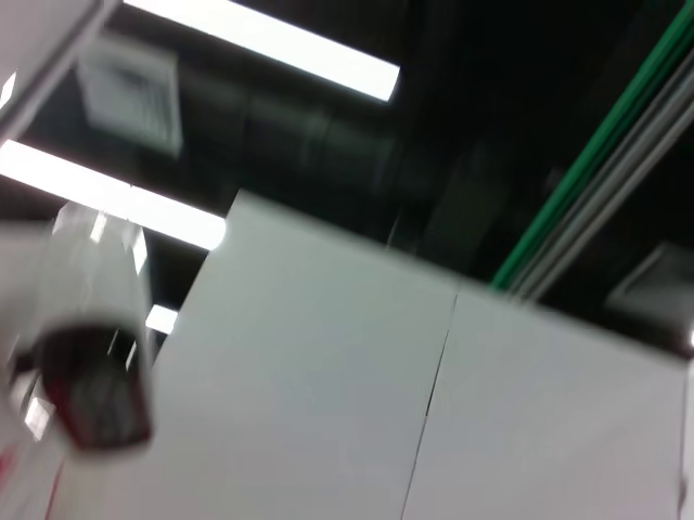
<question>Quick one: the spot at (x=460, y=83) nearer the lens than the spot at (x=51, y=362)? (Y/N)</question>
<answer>N</answer>
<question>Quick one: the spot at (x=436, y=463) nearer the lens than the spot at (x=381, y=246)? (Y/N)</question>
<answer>Y</answer>
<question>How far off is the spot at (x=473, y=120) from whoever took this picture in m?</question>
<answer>2.80 m</answer>
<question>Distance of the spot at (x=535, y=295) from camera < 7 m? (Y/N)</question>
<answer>Y</answer>
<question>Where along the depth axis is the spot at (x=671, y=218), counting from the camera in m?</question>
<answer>2.76 m</answer>
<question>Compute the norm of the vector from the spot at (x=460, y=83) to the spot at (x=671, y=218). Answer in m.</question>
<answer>1.05 m</answer>
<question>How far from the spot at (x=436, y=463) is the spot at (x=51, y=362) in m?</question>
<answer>0.71 m</answer>
